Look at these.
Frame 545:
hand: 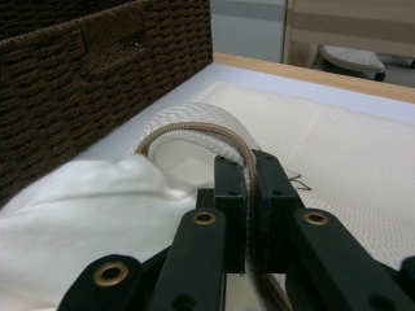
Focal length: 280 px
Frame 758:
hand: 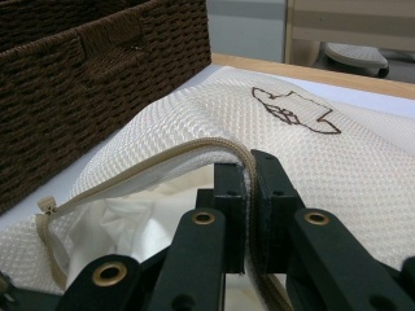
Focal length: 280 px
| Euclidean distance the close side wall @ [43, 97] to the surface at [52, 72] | 2.5 cm |
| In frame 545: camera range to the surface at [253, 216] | 8.7 cm |
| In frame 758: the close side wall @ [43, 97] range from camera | 26.0 cm |
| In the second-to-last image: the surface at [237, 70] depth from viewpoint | 42.2 cm |
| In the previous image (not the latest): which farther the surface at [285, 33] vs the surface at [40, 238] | The surface at [285, 33] |
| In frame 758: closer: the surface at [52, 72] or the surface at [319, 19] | The surface at [52, 72] |
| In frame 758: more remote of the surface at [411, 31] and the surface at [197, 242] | The surface at [411, 31] |
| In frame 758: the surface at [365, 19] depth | 115.9 cm |
